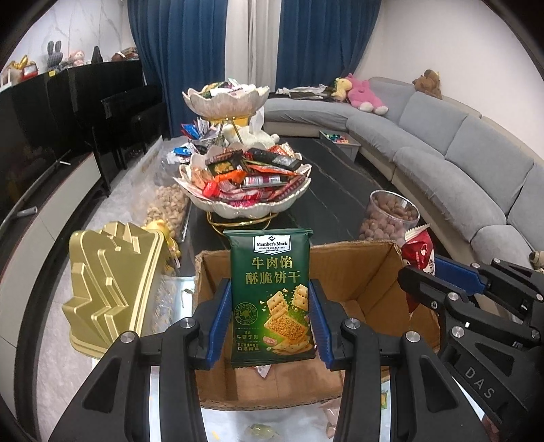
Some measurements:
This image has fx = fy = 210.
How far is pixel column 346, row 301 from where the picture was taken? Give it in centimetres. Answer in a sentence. From the lens, pixel column 346, row 301 is about 31.5 centimetres away.
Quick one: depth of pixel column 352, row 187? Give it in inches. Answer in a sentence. Relative to the camera, pixel column 352, row 187 sits at a depth of 23.9 inches.
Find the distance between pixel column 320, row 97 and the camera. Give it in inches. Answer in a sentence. Pixel column 320, row 97 sits 65.9 inches from the camera.
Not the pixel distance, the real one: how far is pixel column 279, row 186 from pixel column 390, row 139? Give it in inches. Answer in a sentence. Taking depth into account, pixel column 279, row 186 and pixel column 390, row 139 are 46.0 inches apart.
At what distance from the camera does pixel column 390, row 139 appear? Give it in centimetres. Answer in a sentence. The camera sees pixel column 390, row 139 at a depth of 110.3 centimetres.
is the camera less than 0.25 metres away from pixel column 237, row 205 no
